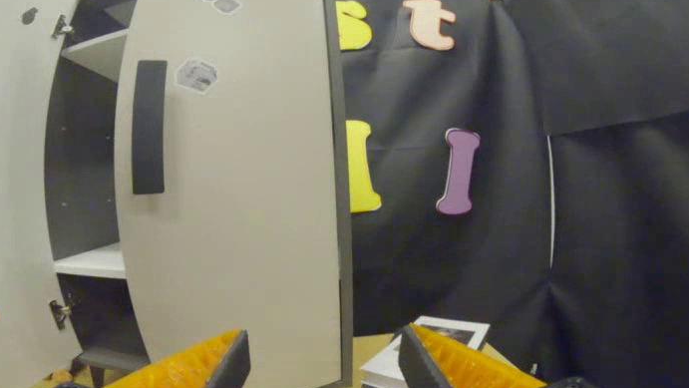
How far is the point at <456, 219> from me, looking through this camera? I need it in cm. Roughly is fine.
approx. 89 centimetres
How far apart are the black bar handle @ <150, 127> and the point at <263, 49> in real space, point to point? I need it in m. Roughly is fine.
approx. 0.17 metres
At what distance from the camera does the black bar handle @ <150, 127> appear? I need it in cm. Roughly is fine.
approx. 28 centimetres
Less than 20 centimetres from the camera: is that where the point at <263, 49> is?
nope
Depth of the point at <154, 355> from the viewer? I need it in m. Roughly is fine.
approx. 0.28 metres
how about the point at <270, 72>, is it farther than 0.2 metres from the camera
yep
